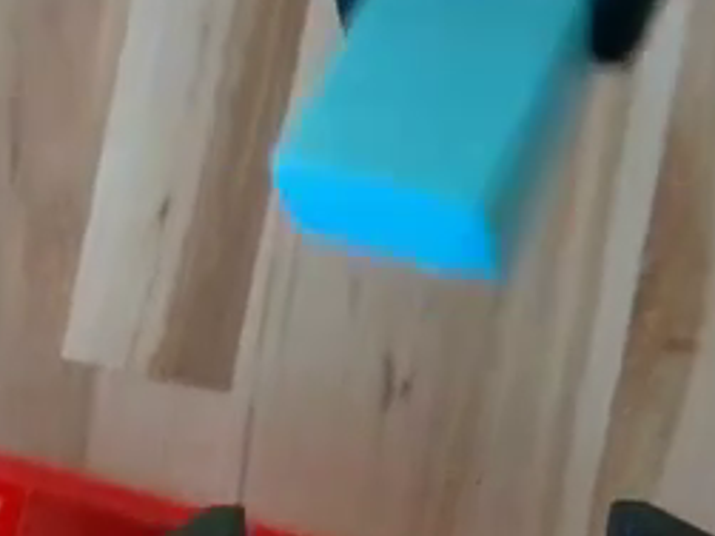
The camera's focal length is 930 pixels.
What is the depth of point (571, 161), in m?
0.21
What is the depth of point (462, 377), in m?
0.21
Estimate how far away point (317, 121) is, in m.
0.10
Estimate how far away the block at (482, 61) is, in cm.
10.7
